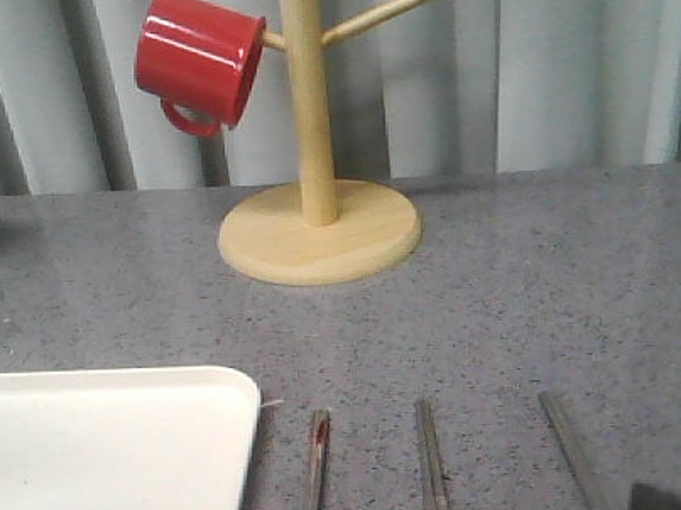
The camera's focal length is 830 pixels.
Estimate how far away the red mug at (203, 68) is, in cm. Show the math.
Real size ≈ 7.2 cm
Edge pixels: (137, 48), (251, 83)
Size in the image = sqrt((251 - 137)^2 + (83 - 48)^2) = 119 px
Depth = focal length * real size / size in the image = 830 * 7.2 / 119 = 50.2 cm
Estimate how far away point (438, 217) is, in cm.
62.8
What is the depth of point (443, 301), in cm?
53.1
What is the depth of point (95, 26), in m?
0.652
